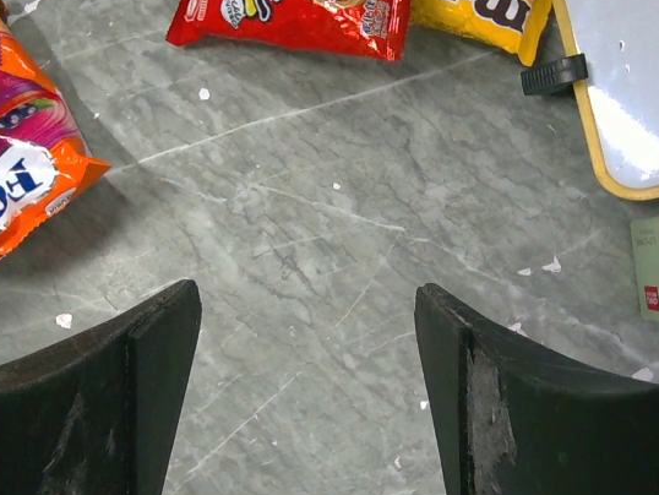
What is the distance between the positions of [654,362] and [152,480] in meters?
0.274

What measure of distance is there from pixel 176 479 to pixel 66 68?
257 millimetres

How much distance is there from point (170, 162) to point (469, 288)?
19.0 centimetres

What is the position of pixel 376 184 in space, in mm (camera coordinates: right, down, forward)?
(27, -37, 280)

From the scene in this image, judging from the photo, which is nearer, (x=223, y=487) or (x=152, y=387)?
(x=152, y=387)

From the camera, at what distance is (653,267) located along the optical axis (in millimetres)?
249

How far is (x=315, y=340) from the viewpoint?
279 millimetres

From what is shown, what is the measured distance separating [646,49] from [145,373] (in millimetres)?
265

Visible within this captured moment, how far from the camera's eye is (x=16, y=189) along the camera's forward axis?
25.5 cm

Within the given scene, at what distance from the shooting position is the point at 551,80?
0.244m

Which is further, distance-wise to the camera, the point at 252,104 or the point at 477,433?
the point at 252,104

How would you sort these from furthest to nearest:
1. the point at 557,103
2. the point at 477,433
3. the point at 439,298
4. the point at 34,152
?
the point at 557,103, the point at 34,152, the point at 439,298, the point at 477,433

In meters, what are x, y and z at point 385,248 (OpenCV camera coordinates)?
(0.032, 0.000, 0.278)

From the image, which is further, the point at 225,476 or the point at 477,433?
the point at 225,476

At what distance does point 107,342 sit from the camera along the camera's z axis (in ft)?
0.301

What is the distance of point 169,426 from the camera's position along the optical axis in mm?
118

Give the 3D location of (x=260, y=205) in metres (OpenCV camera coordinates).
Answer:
(-0.041, -0.025, 0.283)

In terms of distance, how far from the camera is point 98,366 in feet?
0.263

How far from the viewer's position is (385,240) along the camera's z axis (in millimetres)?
279

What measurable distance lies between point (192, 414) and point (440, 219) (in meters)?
0.183

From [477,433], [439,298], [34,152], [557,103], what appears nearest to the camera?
[477,433]

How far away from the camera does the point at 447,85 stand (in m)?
0.279

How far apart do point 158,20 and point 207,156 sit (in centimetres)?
9.1
